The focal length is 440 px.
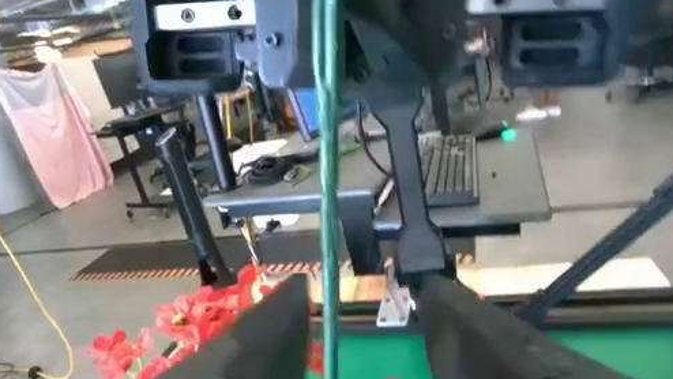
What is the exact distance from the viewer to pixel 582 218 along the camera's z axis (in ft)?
8.54

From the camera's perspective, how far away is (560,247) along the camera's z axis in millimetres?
2379

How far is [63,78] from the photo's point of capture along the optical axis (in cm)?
514.3

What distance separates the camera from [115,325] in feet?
8.52

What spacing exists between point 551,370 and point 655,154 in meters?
3.87

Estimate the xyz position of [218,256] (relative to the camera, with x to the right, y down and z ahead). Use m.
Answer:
(-0.731, 0.419, 2.693)

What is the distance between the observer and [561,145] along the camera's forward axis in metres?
3.75

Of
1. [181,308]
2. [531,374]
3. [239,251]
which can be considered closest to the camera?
[531,374]

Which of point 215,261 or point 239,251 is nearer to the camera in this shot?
point 215,261

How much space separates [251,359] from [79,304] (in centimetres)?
346.3

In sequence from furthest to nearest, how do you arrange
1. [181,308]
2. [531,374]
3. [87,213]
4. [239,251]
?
[87,213]
[239,251]
[181,308]
[531,374]

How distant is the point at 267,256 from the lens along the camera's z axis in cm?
302.2

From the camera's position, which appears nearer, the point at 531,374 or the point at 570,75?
the point at 531,374

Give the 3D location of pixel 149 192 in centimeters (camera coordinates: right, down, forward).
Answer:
(-205.5, 4.0, 477.7)

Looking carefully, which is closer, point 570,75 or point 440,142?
point 570,75

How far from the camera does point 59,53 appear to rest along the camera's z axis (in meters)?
5.00

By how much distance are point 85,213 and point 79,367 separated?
317.8 cm

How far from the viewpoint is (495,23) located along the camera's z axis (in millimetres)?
171

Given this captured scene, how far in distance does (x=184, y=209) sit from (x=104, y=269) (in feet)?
4.58

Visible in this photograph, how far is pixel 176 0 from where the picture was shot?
0.19 meters

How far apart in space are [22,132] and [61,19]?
1.36 metres

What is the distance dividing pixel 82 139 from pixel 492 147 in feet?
18.02

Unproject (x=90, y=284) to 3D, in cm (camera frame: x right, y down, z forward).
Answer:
(-184.7, 71.0, 321.0)
